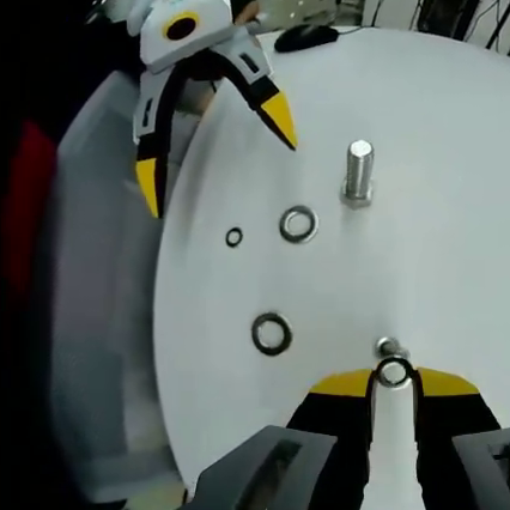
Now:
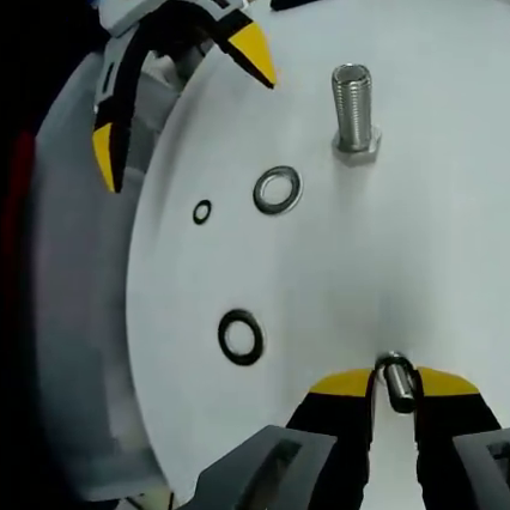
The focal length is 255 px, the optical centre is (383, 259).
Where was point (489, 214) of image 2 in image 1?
[453, 244]
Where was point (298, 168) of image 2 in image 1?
[313, 207]
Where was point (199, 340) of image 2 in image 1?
[230, 341]
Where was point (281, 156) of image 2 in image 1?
[299, 196]
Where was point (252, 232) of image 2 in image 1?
[278, 256]
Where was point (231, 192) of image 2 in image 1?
[259, 222]
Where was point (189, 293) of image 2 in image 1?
[223, 303]
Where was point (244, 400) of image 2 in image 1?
[271, 387]
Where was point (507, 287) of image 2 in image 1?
[467, 296]
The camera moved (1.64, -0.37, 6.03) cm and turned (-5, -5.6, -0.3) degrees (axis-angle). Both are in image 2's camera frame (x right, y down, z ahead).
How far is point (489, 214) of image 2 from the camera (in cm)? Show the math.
In image 1: (453, 244)
Lens distortion: too large to triangulate
Depth: about 15.5 cm
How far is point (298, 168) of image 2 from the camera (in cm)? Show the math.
In image 1: (313, 207)
Lens distortion: too large to triangulate
Depth: about 15.5 cm
